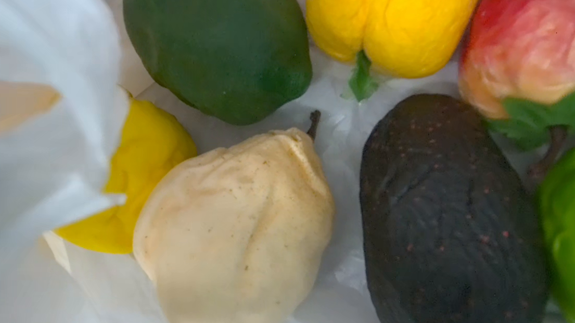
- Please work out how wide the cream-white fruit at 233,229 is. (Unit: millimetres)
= 65
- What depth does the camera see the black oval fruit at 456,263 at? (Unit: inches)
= 3.9
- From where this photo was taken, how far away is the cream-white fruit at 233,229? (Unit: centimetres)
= 10.7
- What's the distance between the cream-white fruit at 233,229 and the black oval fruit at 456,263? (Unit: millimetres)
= 64
